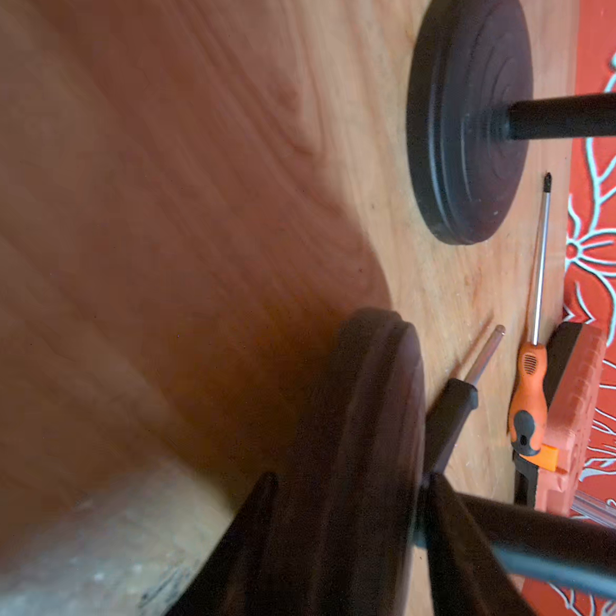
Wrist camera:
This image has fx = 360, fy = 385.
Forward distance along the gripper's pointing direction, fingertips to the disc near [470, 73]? Close to 0.102 m.
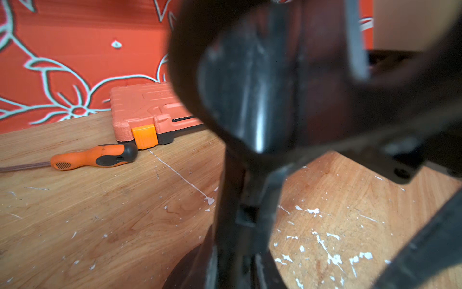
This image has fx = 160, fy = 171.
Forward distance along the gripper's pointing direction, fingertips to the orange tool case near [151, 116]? Close to 0.208 m.
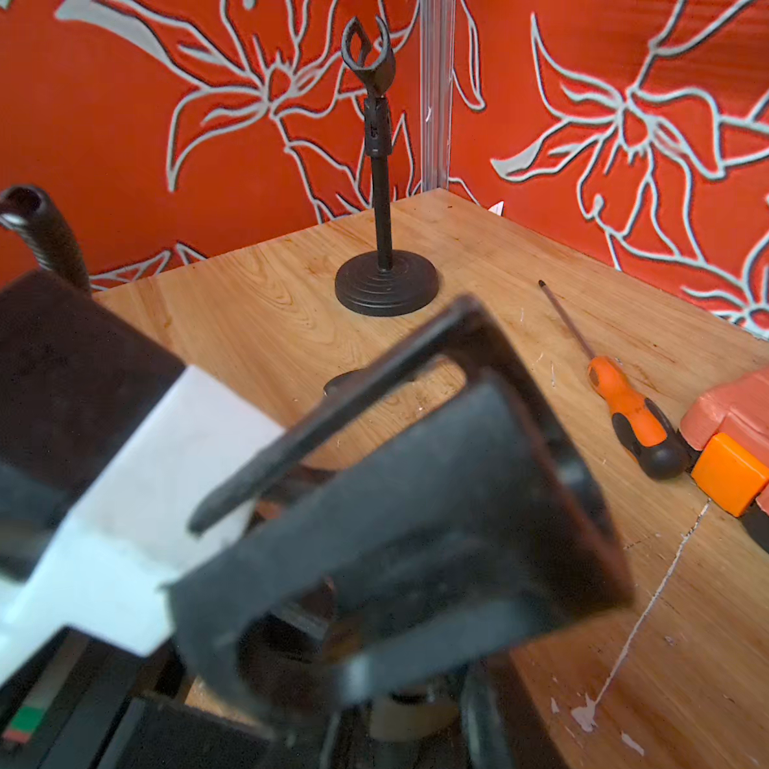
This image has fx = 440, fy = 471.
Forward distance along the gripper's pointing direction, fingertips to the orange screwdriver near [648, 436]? Close to 0.182 m.
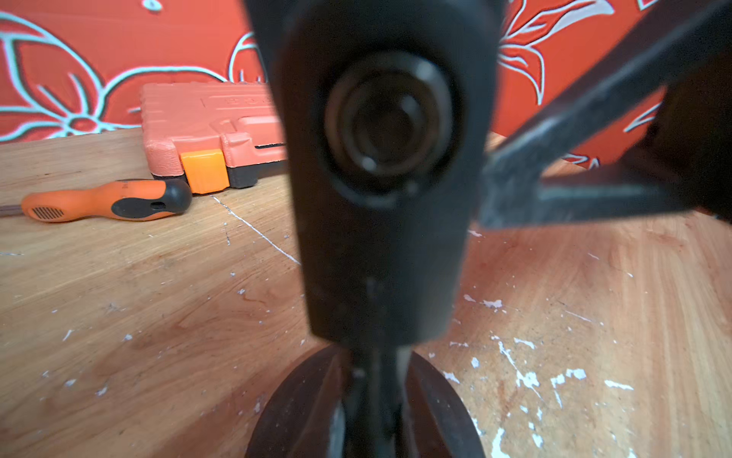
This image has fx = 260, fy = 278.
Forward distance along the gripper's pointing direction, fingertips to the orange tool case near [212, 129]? Close to 0.205 m.
